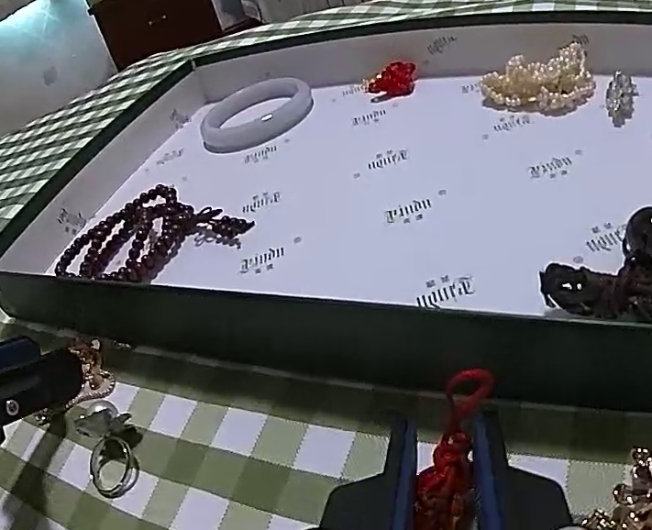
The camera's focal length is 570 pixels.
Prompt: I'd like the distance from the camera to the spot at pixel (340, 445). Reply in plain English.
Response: About 0.148 m from the camera.

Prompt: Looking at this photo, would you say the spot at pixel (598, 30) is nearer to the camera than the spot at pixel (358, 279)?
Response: no

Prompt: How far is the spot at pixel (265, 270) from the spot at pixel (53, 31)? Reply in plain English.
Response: Just about 2.551 m.

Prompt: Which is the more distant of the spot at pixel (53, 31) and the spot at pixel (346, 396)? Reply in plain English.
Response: That would be the spot at pixel (53, 31).

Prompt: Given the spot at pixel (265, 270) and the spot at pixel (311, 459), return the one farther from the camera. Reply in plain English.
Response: The spot at pixel (265, 270) sits farther back.

